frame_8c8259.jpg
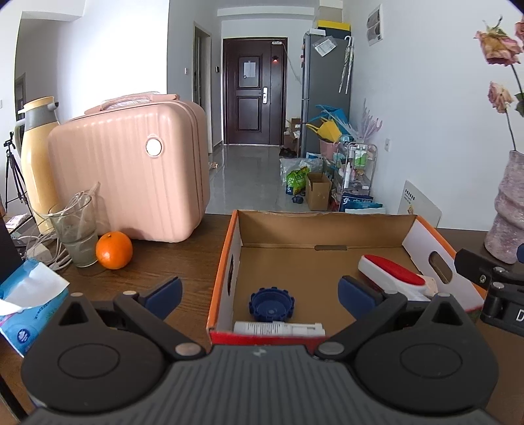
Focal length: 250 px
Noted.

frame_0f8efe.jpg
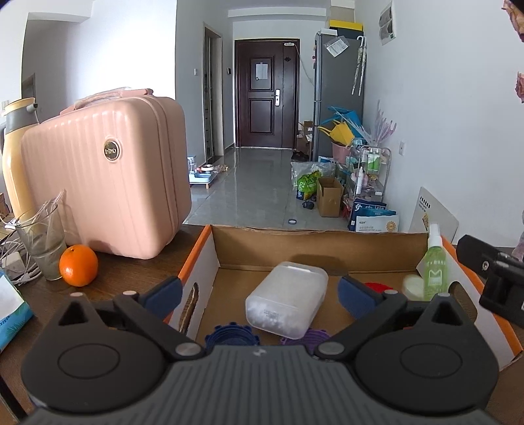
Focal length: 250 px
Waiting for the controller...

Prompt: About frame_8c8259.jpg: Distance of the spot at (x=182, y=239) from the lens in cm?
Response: approx. 39.2 cm

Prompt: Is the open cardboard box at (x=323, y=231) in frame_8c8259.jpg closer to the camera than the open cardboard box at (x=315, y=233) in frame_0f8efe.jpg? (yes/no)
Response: no

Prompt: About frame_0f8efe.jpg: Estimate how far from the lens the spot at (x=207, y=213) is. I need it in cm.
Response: approx. 218.0 cm

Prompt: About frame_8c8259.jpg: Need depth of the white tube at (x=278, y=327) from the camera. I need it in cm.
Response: approx. 19.4 cm

